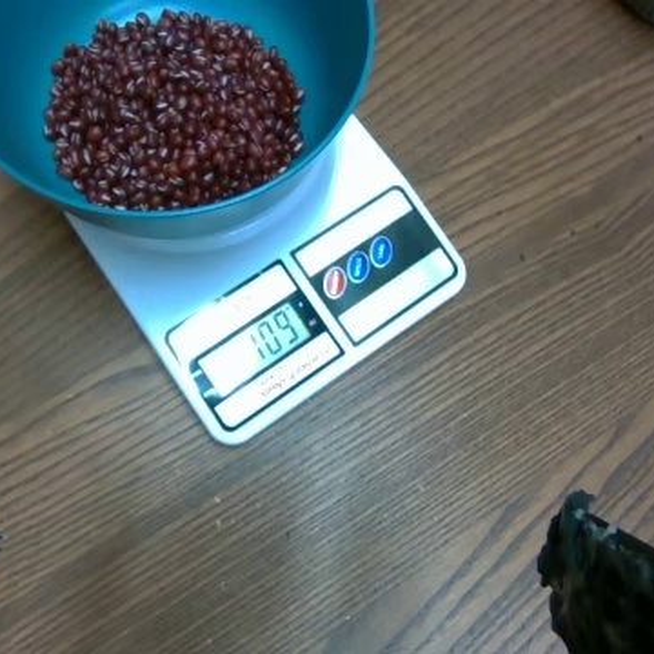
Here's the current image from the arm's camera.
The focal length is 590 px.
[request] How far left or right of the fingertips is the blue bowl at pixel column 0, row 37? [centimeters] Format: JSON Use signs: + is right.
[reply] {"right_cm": -11.6}
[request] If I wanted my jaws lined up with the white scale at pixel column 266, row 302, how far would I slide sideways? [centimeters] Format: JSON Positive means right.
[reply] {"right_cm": -0.4}
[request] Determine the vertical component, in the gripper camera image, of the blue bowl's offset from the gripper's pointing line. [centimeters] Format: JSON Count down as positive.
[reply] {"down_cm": -7.4}
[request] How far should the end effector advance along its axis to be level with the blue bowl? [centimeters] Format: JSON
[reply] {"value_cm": 20.5}
